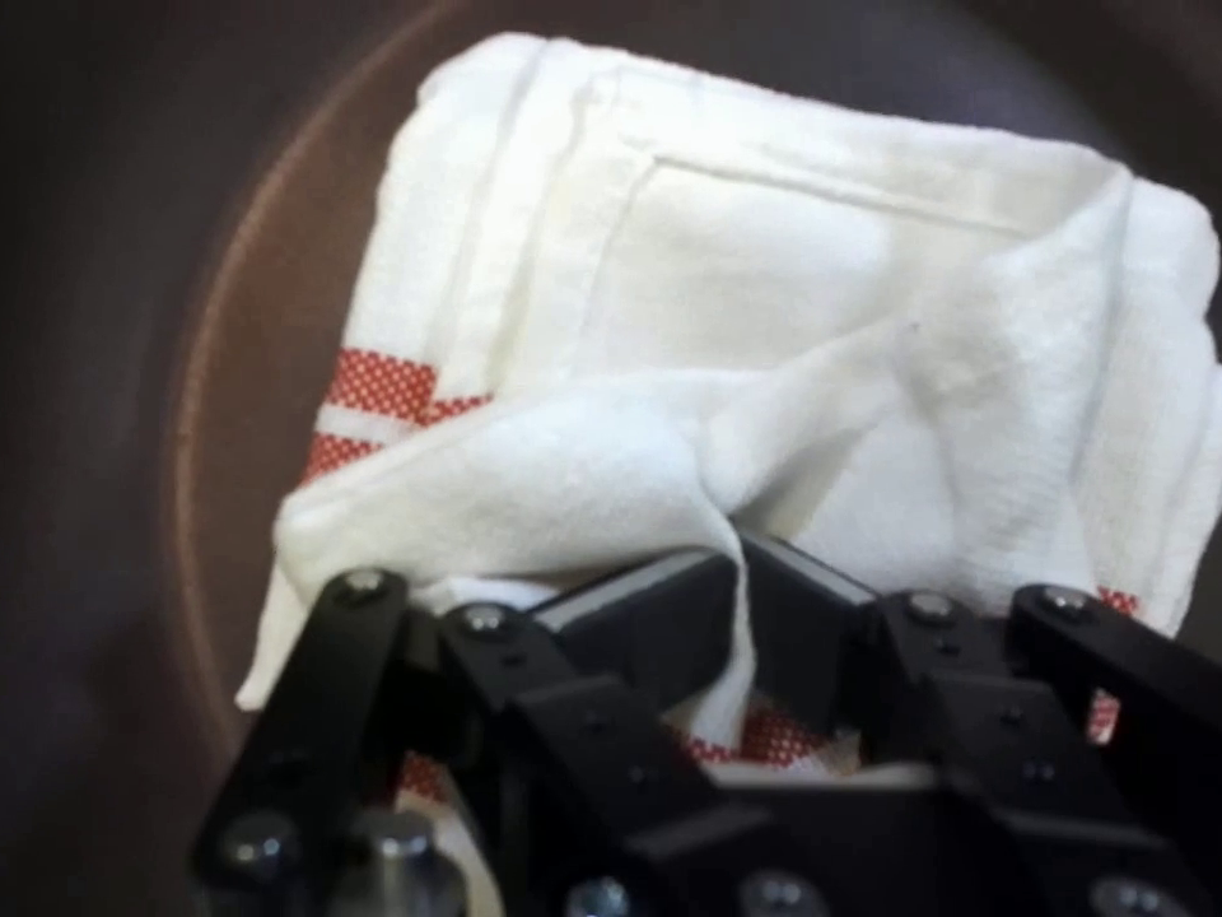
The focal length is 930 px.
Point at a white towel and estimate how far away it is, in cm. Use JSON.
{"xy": [800, 320], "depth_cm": 15.5}
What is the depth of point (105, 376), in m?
0.17
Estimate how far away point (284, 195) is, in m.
0.18
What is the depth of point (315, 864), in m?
0.08
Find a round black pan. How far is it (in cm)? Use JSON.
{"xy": [70, 220], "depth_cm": 15.8}
